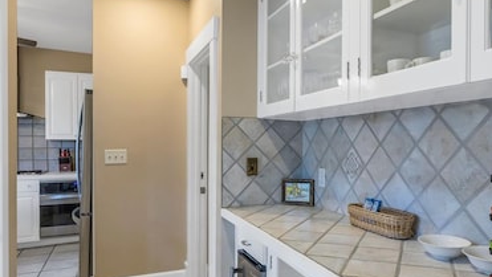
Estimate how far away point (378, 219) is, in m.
1.576
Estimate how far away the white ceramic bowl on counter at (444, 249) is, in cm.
130.8
